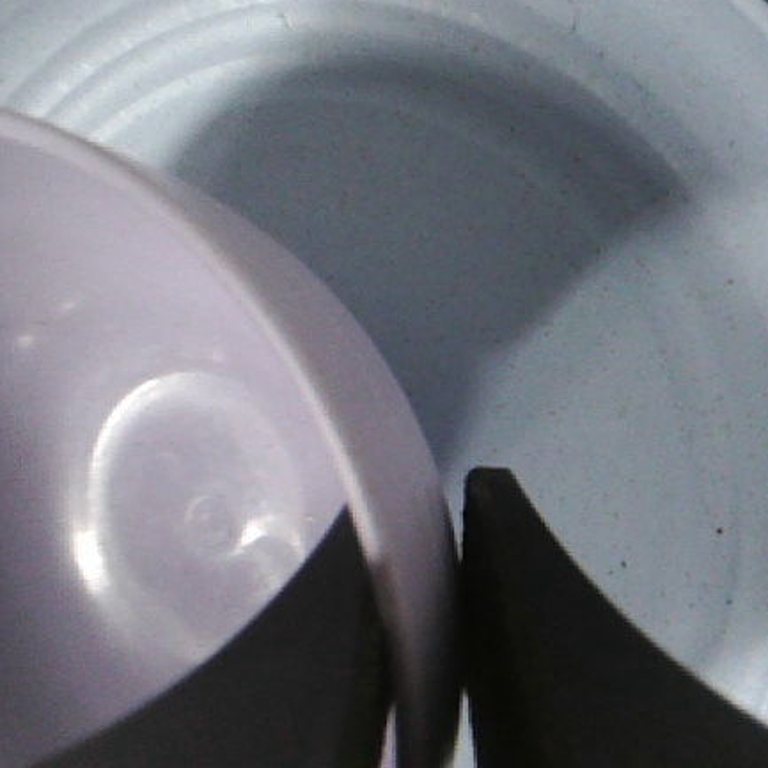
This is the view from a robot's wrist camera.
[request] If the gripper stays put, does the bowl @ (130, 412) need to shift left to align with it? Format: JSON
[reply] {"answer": false}
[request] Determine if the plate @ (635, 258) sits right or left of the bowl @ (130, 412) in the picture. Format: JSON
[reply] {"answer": "right"}
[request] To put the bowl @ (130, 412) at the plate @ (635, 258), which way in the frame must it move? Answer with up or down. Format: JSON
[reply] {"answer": "up"}
